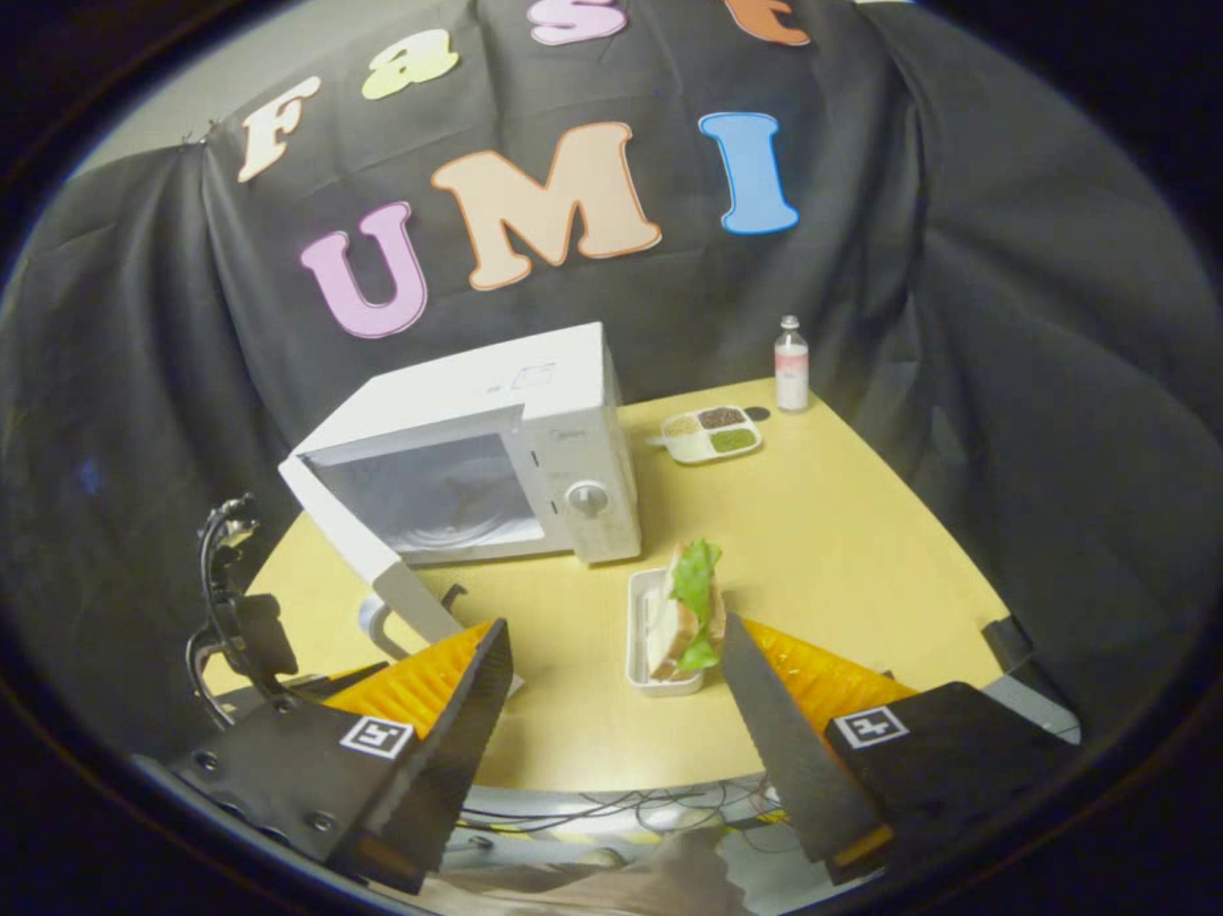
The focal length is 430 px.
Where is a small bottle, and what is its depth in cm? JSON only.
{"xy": [791, 364], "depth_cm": 67.2}
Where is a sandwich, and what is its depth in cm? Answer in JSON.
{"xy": [689, 599], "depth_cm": 32.5}
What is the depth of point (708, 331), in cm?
78.9
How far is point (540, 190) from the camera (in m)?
0.598
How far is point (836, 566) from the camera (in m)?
0.440
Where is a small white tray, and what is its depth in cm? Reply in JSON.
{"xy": [639, 639], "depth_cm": 41.0}
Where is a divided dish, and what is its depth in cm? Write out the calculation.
Location: (709, 434)
Edges: (660, 445), (757, 425)
Span in pixels = √((757 − 660)² + (445 − 425)²) = 99 px
Actual span ≈ 17.5 cm
Depth = focal length × actual span ÷ span in pixels = 430 × 17.5 ÷ 99 = 76.0 cm
